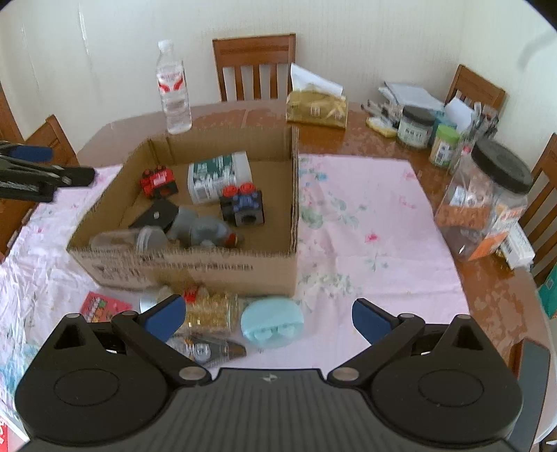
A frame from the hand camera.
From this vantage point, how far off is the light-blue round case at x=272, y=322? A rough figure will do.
~23 cm

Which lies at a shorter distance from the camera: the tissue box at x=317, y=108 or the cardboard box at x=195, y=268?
the cardboard box

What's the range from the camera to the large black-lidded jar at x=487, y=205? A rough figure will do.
~24 cm

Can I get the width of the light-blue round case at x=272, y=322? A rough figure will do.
~6 cm

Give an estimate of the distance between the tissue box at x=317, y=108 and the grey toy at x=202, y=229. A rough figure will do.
~39 cm

